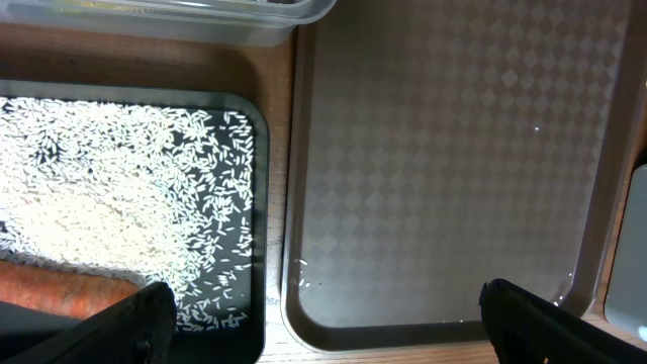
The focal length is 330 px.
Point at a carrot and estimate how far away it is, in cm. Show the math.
Position in the image: (62, 293)
Edge pixels: (62, 316), (69, 273)
Apparent size = sqrt((69 - 62)^2 + (316 - 273)^2) = 44 px
Real size: about 2.6 cm
Depth = focal length * real size / apparent size = 330 * 2.6 / 44 = 19.5 cm
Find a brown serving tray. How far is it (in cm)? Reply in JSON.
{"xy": [468, 99], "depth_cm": 26.4}
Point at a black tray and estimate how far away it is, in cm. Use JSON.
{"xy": [233, 345], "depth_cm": 24.8}
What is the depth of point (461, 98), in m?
0.262
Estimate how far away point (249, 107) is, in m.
0.228
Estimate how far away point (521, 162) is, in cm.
28.4
